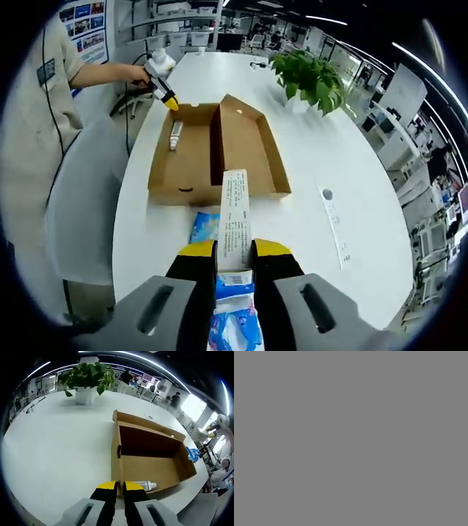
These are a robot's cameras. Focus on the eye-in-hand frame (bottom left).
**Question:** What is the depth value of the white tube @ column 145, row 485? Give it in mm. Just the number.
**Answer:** 166

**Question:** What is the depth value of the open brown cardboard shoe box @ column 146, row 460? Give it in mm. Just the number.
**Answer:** 252

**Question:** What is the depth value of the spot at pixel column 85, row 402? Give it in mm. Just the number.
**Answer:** 399

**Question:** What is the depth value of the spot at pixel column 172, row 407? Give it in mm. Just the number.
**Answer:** 2435

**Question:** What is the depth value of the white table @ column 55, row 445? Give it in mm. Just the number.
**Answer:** 190

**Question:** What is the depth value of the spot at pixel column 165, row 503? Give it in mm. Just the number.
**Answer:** 165

